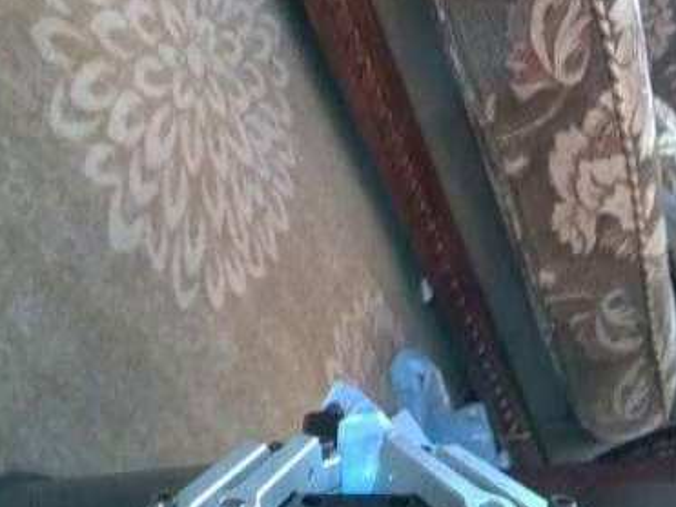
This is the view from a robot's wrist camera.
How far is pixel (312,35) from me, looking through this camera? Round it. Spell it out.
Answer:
ninety-nine centimetres
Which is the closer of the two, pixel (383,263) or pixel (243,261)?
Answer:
pixel (243,261)
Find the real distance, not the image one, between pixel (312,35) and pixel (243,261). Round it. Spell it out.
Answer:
thirty-eight centimetres
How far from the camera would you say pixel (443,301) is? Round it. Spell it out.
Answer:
one hundred thirteen centimetres
